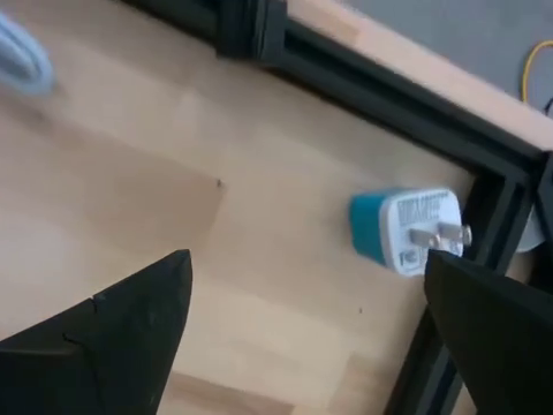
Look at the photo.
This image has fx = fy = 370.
Prompt: Given the spot at [325, 345] and the spot at [418, 206], return the one closer to the camera.
Response: spot at [418, 206]

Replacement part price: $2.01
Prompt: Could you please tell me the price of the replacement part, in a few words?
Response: $2.01

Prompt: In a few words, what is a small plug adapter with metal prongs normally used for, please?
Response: Powering or charging devices

Prompt: Judging from the image, how far is the small blue-and-white plug adapter at pixel [408, 231] from the spot at [383, 189] in metres? Number only.
Response: 0.040

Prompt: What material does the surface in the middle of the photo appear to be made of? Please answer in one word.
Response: Wood

Prompt: distance from camera to the small blue-and-white plug adapter at pixel [408, 231] in metres? Number only.
Response: 0.144

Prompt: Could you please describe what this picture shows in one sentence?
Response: A blue-and-white plug adapter with metal prongs lies on a light wooden surface beside a black frame, with dark gripper fingers in the foreground and part of a pale blue object at the upper left.

